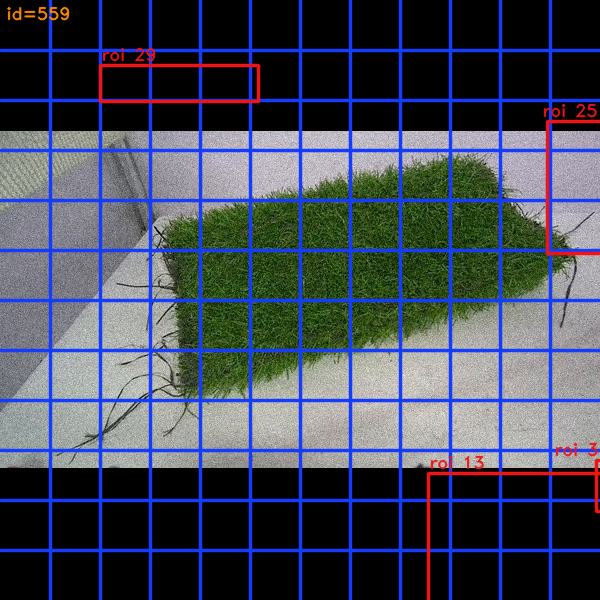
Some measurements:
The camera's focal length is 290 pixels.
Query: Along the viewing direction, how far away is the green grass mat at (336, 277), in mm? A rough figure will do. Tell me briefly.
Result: Looks like 248 mm.
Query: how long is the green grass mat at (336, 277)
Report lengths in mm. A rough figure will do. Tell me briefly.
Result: It comes to about 334 mm.
